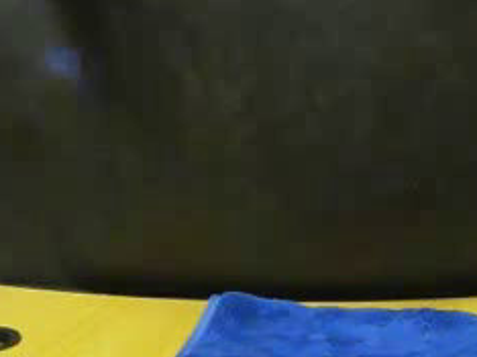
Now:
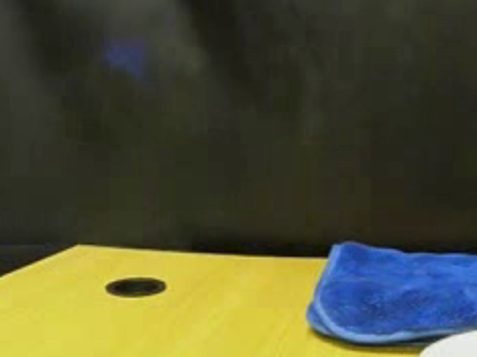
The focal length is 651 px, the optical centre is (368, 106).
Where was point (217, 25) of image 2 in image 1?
[85, 19]
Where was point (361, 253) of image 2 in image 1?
[247, 308]
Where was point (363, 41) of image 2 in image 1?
[254, 32]
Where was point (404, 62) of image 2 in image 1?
[305, 56]
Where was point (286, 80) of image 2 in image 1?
[163, 83]
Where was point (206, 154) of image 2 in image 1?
[77, 175]
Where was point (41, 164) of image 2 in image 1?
out of view
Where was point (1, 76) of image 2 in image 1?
out of view
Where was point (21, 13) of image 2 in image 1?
out of view
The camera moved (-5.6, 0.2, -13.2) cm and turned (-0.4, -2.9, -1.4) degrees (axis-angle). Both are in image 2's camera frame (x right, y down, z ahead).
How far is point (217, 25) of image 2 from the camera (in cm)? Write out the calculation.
Match in image 1: (85, 19)
Lens distortion: too large to triangulate
Estimated depth ≈ 63.7 cm
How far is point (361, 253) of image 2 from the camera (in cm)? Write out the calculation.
Match in image 1: (247, 308)
Lens distortion: too large to triangulate
Estimated depth ≈ 53.7 cm
